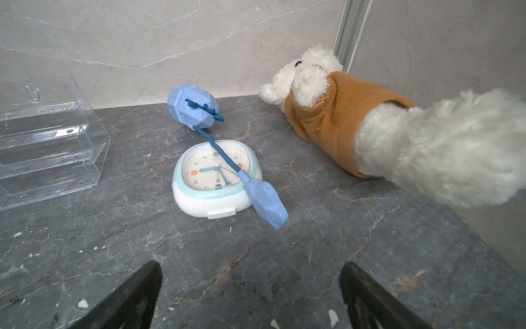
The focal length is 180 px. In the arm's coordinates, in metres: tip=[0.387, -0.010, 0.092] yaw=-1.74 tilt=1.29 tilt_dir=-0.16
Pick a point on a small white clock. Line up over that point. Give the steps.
Small white clock: at (211, 194)
Going straight down, the gripper lands at: (250, 309)
Offset right in the image ≈ -0.041 m
Offset up in the image ≈ 0.083 m
Image right, in the arm's axes = (cos(yaw), sin(yaw)) = (cos(-1.74), sin(-1.74)) = (-0.168, -0.986)
Image up, in the arm's axes = (-sin(yaw), cos(yaw)) = (0.986, -0.168)
Move = offset right · image right + offset up · image up = -0.041 · (-0.168, -0.986) + 0.083 · (0.986, -0.168) = (0.089, 0.026) m
New position = tip + move = (0.387, -0.010) + (0.089, 0.026) = (0.476, 0.016) m
Length of the move = √(0.089² + 0.026²) = 0.093 m
Lined up to begin with (within 0.02 m)? 0.093 ≥ 0.02, so no
